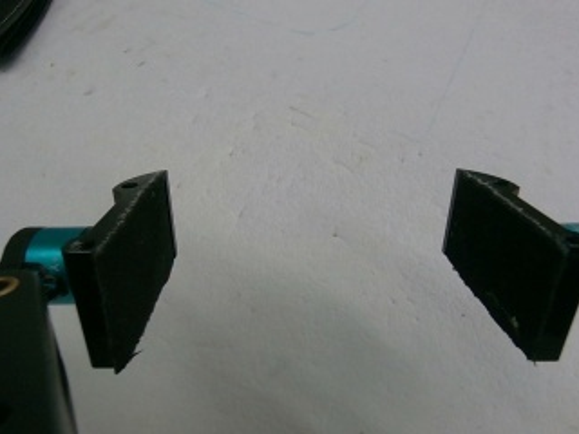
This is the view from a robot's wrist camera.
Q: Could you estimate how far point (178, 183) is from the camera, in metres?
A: About 0.160 metres.
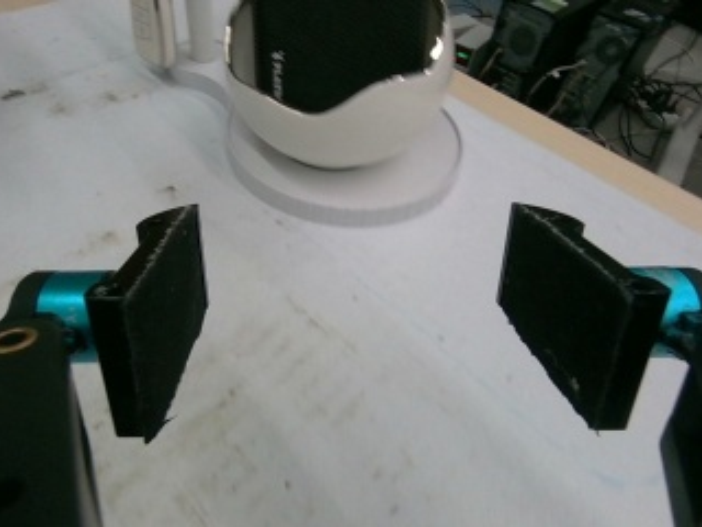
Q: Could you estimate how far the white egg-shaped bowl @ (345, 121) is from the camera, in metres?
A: About 0.249 metres.
